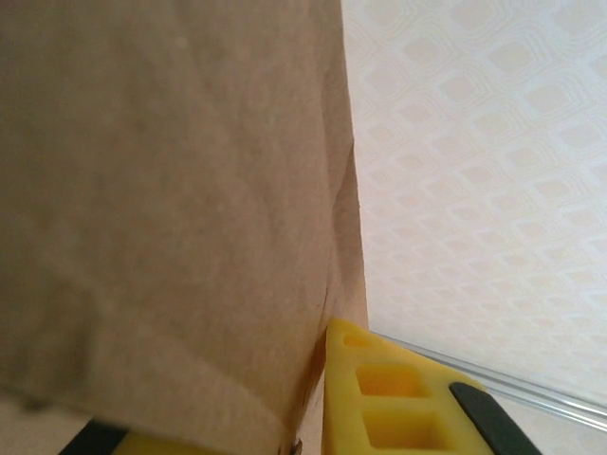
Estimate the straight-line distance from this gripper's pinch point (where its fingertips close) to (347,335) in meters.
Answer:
0.016

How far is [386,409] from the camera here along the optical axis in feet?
0.190

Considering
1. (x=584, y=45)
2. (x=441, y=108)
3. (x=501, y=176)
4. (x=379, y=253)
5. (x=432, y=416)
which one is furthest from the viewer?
(x=379, y=253)

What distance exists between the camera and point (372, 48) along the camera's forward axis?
1.110 feet

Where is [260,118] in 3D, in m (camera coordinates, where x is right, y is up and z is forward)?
(-0.008, 0.020, 0.068)

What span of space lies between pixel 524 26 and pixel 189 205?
12.63 inches

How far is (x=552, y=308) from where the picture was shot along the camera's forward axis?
49.8 centimetres

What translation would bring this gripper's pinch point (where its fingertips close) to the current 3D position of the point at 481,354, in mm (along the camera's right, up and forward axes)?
(332, -210, 589)

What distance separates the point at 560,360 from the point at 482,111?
0.476 meters

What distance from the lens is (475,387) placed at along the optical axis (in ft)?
0.208

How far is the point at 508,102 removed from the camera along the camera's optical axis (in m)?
0.321

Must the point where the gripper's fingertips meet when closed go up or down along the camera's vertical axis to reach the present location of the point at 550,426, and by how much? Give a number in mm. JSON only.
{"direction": "down", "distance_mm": 330}

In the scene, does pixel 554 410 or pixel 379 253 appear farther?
pixel 554 410

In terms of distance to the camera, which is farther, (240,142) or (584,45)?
(584,45)

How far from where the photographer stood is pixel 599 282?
0.428 meters

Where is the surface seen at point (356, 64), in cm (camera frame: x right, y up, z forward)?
(5.2, 15.6, 35.8)

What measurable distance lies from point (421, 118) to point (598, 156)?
156mm

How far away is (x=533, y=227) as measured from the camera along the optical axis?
1.345ft

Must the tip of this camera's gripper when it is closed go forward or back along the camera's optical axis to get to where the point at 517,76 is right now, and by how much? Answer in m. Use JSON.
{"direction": "forward", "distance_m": 0.207}

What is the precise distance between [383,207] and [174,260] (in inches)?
17.96

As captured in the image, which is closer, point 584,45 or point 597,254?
point 584,45

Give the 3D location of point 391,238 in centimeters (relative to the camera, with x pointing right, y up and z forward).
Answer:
(12.9, -1.8, 53.7)

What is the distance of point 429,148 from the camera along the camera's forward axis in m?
0.393

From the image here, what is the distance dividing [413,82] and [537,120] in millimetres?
113

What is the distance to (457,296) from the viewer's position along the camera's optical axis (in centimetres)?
57.5

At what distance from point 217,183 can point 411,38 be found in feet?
1.044

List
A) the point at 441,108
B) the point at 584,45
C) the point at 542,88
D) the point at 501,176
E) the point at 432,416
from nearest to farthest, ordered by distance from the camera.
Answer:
the point at 432,416 → the point at 584,45 → the point at 542,88 → the point at 441,108 → the point at 501,176
